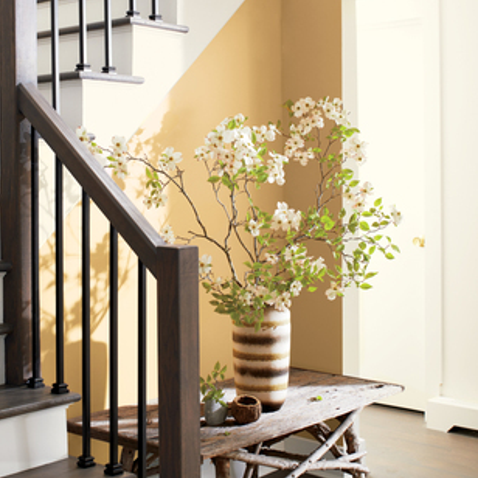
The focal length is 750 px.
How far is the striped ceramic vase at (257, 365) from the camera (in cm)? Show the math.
Endpoints: (266, 308), (266, 409)
Real span ≈ 34.4 cm
Span in pixels = 409 - 308 = 101 px
Distance from the camera = focal length · real span / span in pixels = 750 · 34.4 / 101 = 255.4 cm
